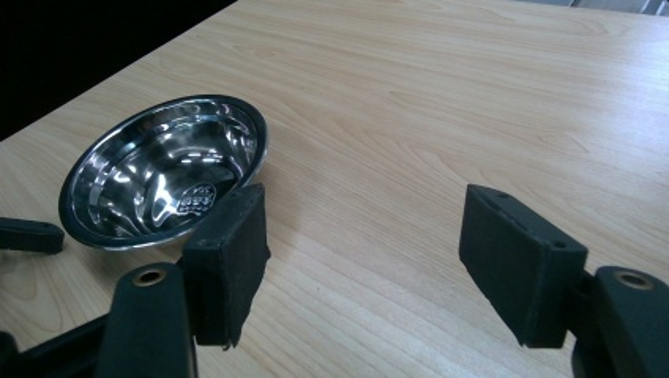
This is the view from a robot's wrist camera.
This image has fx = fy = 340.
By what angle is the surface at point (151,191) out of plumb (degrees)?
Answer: 50
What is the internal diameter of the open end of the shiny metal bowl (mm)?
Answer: 120
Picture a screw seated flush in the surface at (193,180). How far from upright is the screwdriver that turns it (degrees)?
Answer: 15
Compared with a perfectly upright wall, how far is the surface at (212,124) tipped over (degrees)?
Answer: 40
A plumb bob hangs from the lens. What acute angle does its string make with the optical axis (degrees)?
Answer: 41
